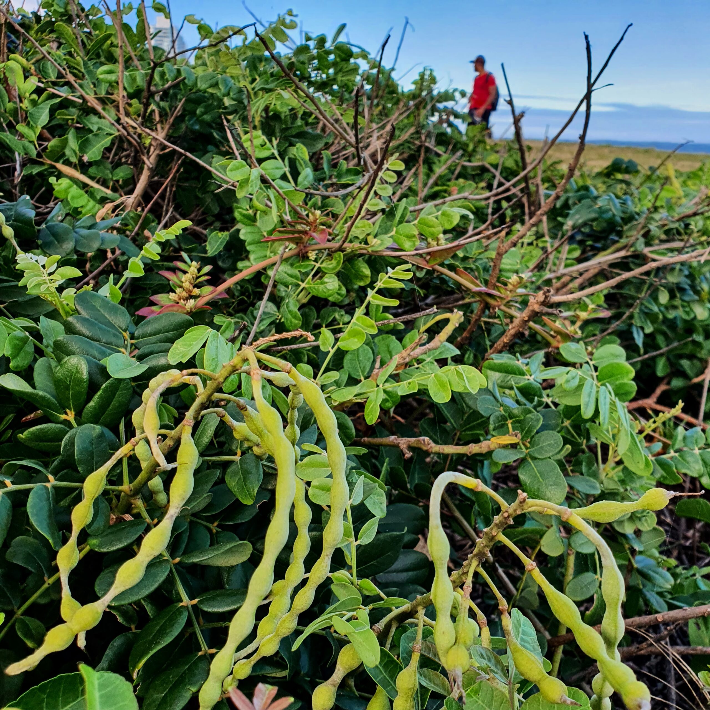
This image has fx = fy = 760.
Query: Which would the camera see as farther away: the brown stem at (429,446) or the green seed pod at (328,531)?
Result: That's the brown stem.
Query: Please tell me how long the brown stem at (429,446) is.
Result: It comes to about 3.3 inches.
Query: How long would the dark green leaf at (219,554) be if I held it up to a ruler?
Result: I'd say 1.1 inches.
Query: Where along the depth axis is the green stem at (178,430), counting from the camera?
Result: The depth is 11.0 inches.
